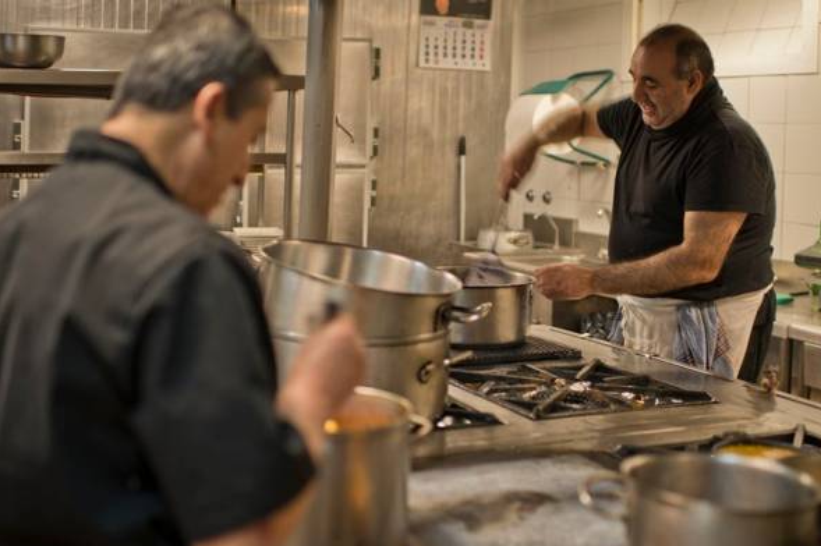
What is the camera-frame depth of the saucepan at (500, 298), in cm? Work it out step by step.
Edge pixels: (450, 323), (529, 323)
Actual size across the line of sight ≈ 20.2 cm
Size in the image = 529 − 450 = 79 px
Focal length ≈ 1150 px
Depth = focal length × actual size ÷ size in the image = 1150 × 20.2 ÷ 79 = 294.1 cm
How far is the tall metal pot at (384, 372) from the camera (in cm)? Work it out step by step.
Edge pixels: (279, 377), (448, 377)
Actual size across the line of sight ≈ 30.5 cm
Size in the image = 448 − 279 = 169 px
Depth = focal length × actual size ÷ size in the image = 1150 × 30.5 ÷ 169 = 207.5 cm
